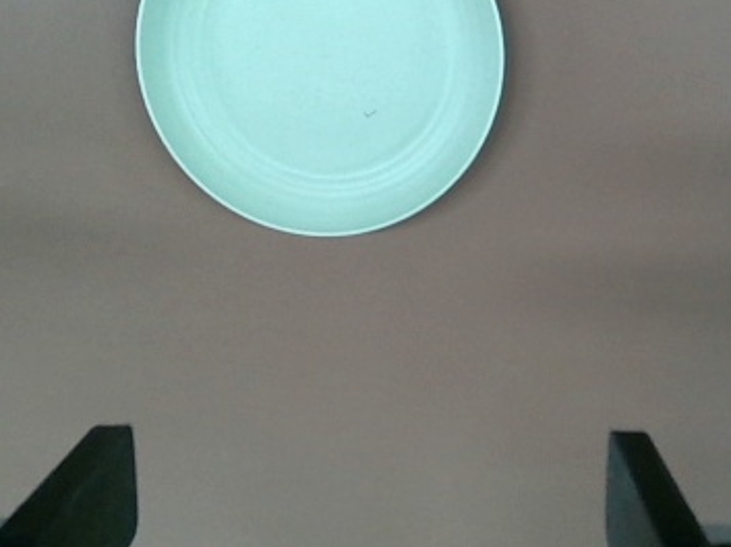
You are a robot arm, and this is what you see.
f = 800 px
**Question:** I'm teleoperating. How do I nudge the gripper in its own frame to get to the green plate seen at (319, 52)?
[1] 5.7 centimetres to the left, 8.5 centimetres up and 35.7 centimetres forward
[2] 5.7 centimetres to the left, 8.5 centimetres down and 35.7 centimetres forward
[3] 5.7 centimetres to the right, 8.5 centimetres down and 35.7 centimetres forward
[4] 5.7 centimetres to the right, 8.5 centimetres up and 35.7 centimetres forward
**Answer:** [1]

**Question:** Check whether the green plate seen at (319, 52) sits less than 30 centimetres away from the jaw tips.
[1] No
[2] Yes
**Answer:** [1]

